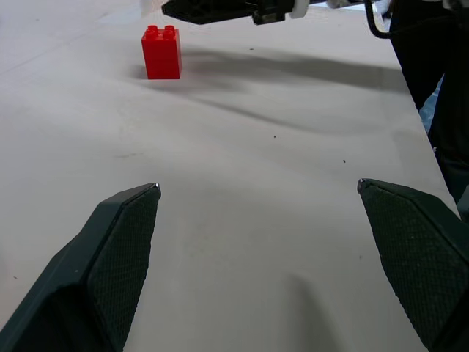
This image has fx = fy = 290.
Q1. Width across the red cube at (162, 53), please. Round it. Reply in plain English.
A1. The width of the red cube at (162, 53) is 3 centimetres.

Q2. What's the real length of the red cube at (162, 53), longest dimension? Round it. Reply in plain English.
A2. The estimate for the length of the red cube at (162, 53) is 5 centimetres.

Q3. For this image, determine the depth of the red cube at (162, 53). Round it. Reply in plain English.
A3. The depth of the red cube at (162, 53) is 26 centimetres.

